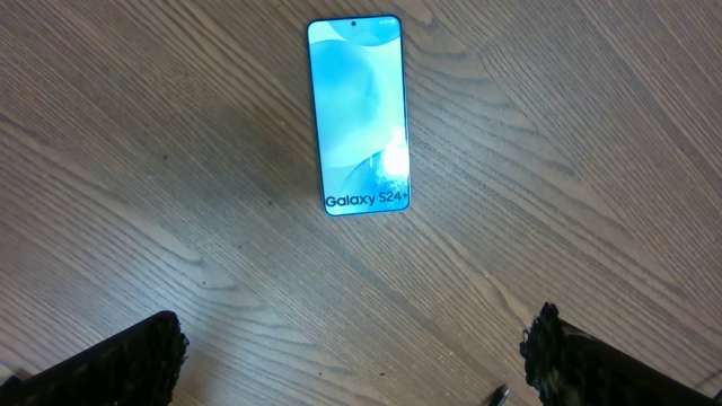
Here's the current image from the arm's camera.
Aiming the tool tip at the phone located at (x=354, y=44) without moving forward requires 1cm left and 6cm up.
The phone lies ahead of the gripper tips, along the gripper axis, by 24cm.
